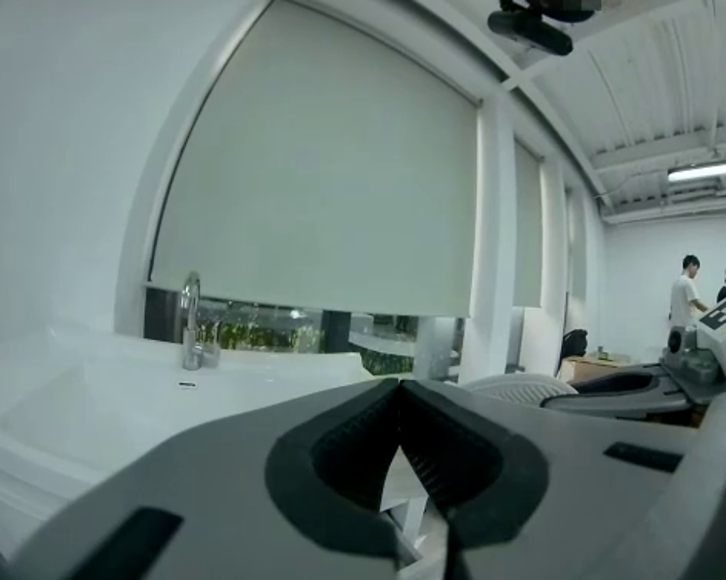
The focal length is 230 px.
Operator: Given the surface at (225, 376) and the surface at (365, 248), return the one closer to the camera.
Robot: The nearer one is the surface at (225, 376).
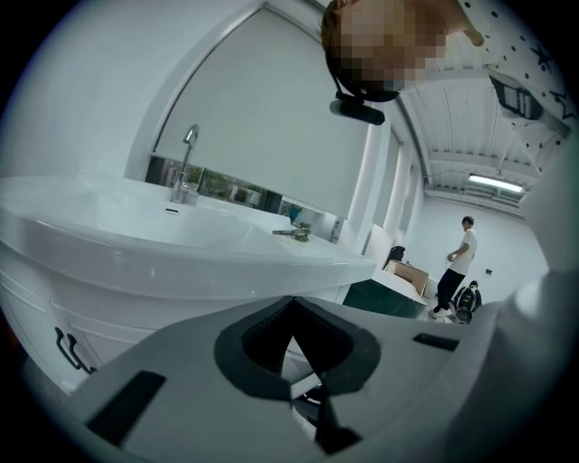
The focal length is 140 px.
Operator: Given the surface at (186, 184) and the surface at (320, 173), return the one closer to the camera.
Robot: The nearer one is the surface at (186, 184).
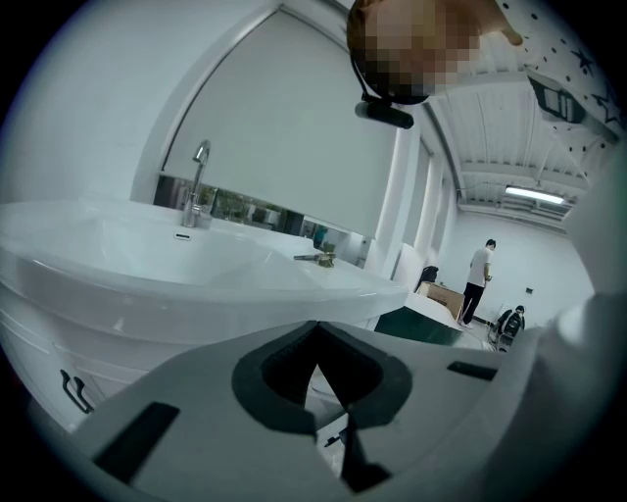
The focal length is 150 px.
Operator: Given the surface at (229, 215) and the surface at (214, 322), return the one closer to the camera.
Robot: The nearer one is the surface at (214, 322).
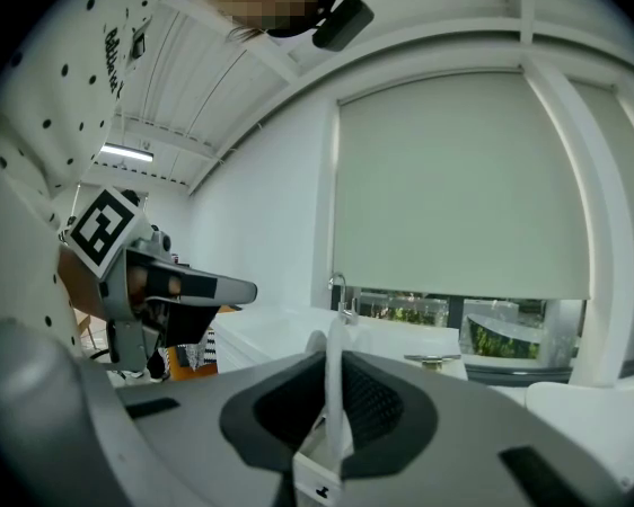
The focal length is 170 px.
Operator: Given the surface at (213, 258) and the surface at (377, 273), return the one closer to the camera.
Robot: The nearer one is the surface at (377, 273).
